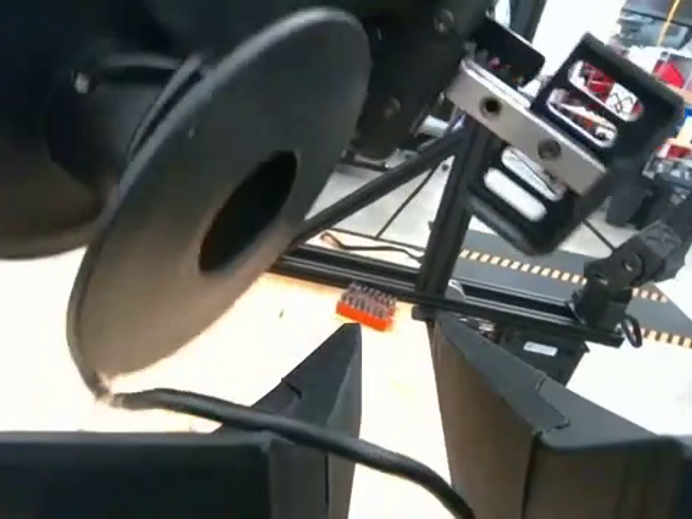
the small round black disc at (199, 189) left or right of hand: Left
